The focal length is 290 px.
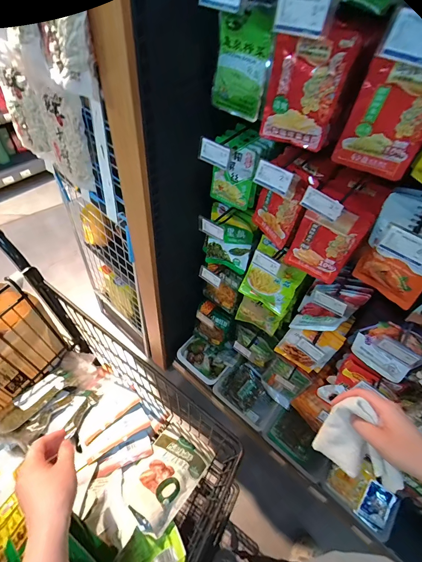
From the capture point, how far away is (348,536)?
3.834 ft

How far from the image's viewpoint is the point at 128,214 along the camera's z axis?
72.8cm

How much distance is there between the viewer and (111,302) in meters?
1.485

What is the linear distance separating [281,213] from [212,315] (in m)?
0.612

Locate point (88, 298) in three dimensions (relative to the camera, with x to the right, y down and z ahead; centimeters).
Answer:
(-86.2, 12.1, 201.7)

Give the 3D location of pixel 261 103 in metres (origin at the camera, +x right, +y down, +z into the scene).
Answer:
(0.093, -0.332, 0.537)

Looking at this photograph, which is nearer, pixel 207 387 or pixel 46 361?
pixel 46 361

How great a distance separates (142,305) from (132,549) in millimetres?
732

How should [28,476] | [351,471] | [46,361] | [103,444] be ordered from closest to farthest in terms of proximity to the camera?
[28,476] < [351,471] < [103,444] < [46,361]

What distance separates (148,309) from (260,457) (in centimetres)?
91.4

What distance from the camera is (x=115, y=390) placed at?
65.0cm

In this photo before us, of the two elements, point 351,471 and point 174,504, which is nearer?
point 351,471

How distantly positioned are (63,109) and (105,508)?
0.798 metres

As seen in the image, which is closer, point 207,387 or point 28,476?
point 28,476

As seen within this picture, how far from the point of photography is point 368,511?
3.421 feet

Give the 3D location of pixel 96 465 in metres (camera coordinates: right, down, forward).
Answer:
(-0.214, 0.344, 0.537)

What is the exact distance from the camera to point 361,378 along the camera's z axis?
0.768m

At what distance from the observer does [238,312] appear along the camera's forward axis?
1031 millimetres

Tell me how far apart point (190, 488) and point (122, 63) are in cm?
73.7

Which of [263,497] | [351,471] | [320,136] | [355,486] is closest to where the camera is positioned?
[351,471]

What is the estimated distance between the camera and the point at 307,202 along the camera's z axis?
1.667ft

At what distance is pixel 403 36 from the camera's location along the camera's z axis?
0.374 meters

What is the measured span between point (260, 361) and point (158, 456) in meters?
0.702
